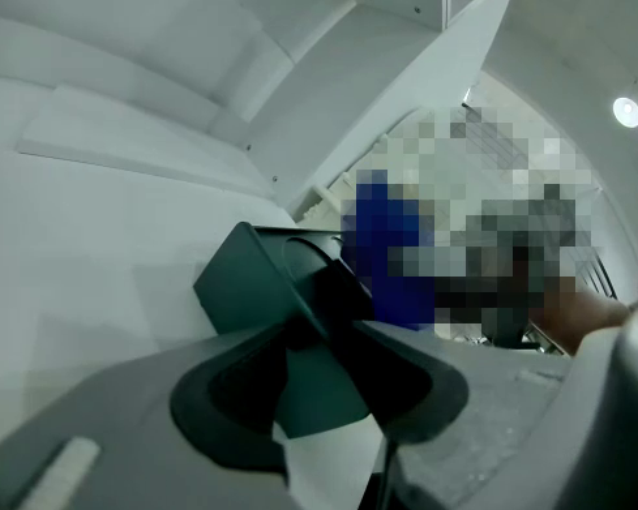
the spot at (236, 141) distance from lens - 42 centimetres
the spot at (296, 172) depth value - 38 centimetres
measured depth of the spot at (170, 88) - 22 centimetres
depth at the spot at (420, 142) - 120 centimetres
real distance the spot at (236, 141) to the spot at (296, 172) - 20 centimetres
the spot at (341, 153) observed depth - 83 centimetres
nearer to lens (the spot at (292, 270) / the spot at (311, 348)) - The spot at (311, 348)
